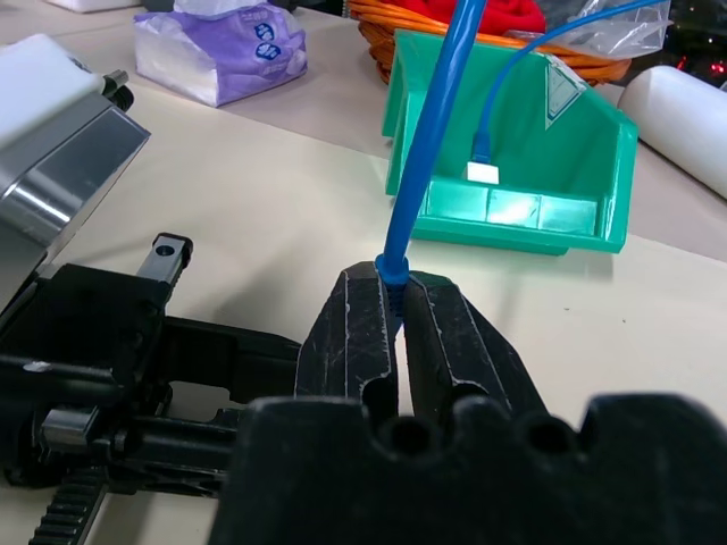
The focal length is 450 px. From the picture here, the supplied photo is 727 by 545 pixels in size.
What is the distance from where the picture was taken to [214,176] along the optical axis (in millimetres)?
275

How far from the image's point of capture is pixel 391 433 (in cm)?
6.2

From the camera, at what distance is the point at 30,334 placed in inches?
4.04

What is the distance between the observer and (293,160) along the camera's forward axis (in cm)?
30.3

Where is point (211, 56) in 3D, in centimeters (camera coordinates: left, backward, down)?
(10.8, -33.0, -16.0)

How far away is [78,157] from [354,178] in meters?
0.22

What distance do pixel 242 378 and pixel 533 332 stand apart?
13.9 cm

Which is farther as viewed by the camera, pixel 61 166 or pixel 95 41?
pixel 95 41

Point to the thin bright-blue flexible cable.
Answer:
(428, 137)

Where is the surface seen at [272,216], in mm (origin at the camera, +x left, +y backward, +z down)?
(48, -253, -32)

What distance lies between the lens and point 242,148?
306 millimetres

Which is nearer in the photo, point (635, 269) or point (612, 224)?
point (612, 224)

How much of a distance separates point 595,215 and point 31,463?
244mm

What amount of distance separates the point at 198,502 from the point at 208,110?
11.37 inches

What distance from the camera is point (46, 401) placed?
0.327 ft

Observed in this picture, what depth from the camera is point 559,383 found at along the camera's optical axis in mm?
192

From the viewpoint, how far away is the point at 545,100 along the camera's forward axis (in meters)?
0.30

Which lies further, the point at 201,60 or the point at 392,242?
the point at 201,60
